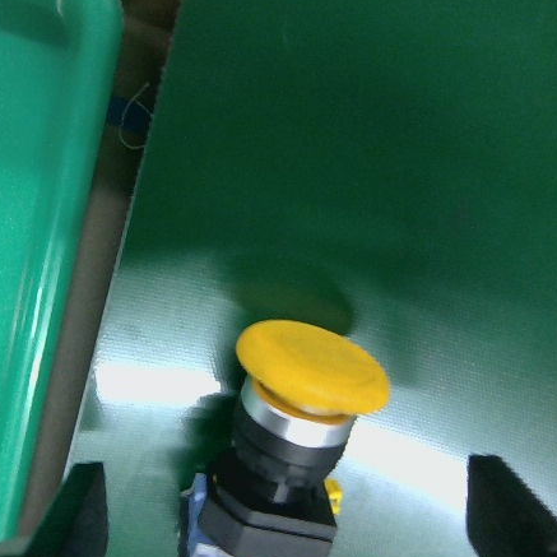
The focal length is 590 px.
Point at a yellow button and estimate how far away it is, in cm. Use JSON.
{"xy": [302, 361], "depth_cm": 14.3}
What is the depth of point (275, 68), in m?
0.145
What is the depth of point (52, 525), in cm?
11.6
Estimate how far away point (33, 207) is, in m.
0.216
